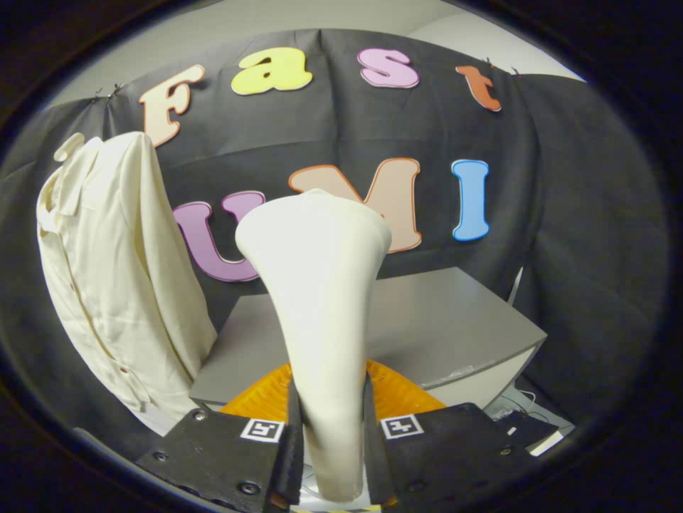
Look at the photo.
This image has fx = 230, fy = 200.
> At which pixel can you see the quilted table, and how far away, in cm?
I don't see any quilted table in this image.
> Where in the image do you see a grey table, and how far from the camera (in cm)?
column 443, row 320, 37 centimeters
